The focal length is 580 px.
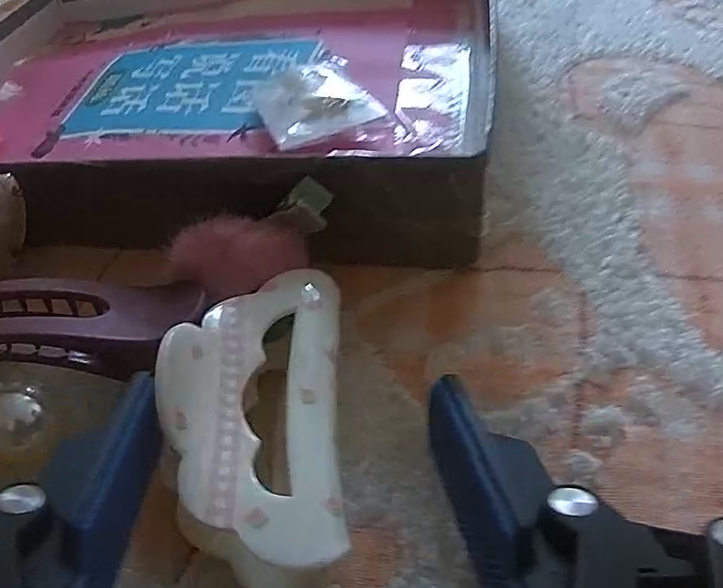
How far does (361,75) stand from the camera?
246 mm

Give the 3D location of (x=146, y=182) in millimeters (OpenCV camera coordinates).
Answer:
(-63, -32, 159)

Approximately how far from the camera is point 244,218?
5.95 inches

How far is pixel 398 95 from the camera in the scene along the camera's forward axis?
232mm

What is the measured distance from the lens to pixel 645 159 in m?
0.188

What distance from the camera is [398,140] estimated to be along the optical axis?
0.685ft

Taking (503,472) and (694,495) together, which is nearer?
(503,472)

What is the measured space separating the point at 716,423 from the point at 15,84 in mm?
388

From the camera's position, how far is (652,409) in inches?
4.92

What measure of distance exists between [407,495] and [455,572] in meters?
0.021

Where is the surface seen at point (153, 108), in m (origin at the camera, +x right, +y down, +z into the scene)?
(-0.095, -0.085, 0.244)

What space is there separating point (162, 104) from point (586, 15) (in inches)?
8.97

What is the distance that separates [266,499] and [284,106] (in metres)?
0.161

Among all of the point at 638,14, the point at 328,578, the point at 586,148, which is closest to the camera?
the point at 328,578

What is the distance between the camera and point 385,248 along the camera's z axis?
0.547ft

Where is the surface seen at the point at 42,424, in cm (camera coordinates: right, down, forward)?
(-7.1, 3.1, 11.4)

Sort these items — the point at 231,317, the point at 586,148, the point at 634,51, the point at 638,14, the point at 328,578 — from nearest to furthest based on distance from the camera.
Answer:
1. the point at 328,578
2. the point at 231,317
3. the point at 586,148
4. the point at 634,51
5. the point at 638,14

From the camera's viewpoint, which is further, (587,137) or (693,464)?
(587,137)

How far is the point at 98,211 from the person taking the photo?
0.571ft

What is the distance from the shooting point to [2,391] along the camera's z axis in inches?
4.47

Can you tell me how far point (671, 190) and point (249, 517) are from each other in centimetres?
16.6

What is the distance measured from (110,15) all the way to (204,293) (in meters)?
0.319

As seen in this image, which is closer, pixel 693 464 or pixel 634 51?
pixel 693 464
